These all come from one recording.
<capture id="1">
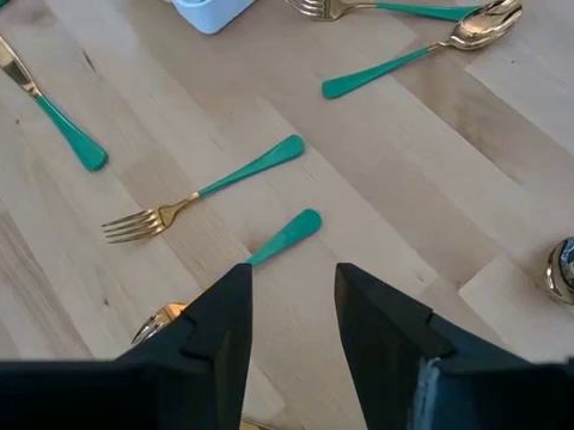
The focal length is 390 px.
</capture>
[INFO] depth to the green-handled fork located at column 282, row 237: 30.7 centimeters
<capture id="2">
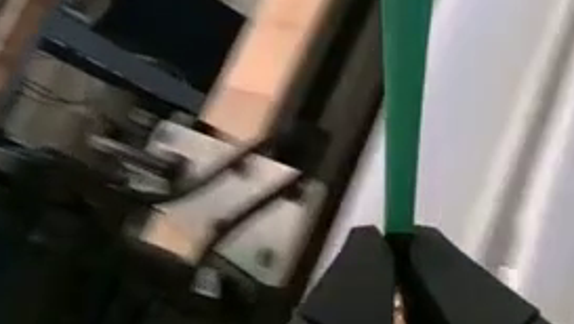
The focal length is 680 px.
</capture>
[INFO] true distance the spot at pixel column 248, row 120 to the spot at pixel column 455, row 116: 20.0 centimeters
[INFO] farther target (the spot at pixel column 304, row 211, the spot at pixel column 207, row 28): the spot at pixel column 207, row 28
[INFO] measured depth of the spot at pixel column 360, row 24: 34.3 centimeters
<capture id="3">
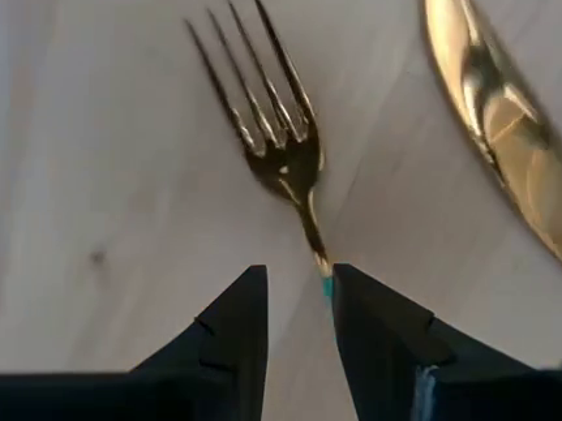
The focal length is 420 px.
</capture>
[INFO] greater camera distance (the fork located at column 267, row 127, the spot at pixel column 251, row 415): the fork located at column 267, row 127
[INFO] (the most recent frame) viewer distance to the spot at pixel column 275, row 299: 13.3 centimeters
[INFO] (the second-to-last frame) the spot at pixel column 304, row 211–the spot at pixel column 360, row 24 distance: 10.4 centimeters
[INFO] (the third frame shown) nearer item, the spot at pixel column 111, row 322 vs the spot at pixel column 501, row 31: the spot at pixel column 501, row 31
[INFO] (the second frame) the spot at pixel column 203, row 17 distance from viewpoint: 219.6 centimeters
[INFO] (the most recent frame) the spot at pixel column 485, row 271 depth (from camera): 12.9 centimeters
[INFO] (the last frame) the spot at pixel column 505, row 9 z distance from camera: 10.9 centimeters
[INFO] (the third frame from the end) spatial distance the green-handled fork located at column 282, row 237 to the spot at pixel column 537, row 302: 18.5 centimeters
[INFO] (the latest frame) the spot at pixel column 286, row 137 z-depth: 11.9 centimeters
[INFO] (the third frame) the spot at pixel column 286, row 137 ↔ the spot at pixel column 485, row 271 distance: 7.2 centimeters
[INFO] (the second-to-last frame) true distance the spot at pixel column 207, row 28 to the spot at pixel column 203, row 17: 3.5 centimeters
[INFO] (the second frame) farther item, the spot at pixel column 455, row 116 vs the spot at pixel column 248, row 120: the spot at pixel column 248, row 120
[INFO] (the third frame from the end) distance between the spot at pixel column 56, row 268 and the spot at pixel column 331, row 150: 25.4 centimeters
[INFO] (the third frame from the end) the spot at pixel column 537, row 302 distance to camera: 28.1 centimeters
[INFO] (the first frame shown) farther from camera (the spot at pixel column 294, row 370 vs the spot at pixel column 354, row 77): the spot at pixel column 354, row 77
